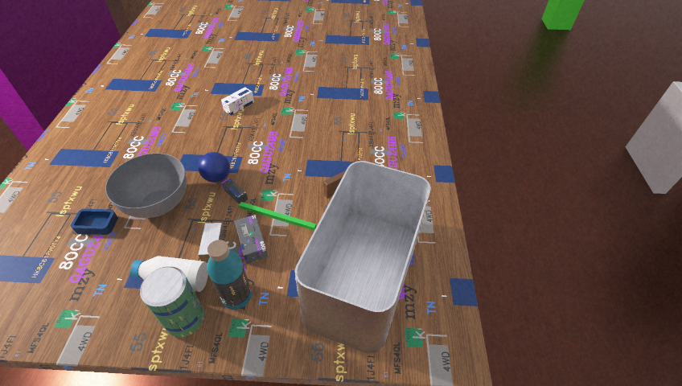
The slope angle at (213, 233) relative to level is 0 deg.
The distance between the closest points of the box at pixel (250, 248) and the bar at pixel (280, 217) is 0.023 meters.
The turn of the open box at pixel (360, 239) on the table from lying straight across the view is 69 deg.
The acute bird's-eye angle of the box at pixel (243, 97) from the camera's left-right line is 47 deg.
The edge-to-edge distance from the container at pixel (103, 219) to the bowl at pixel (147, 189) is 0.020 meters.
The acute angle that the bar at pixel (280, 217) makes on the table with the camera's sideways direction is 20 deg.
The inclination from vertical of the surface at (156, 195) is 89 deg.
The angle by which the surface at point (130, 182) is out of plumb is 33 deg.
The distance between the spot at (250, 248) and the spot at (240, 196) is 0.139 meters.
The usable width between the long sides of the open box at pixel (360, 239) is 0.143 meters.
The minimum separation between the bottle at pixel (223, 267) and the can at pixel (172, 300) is 0.031 meters.
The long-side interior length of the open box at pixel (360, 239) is 0.262 meters.
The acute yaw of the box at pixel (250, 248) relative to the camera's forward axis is 22 deg.
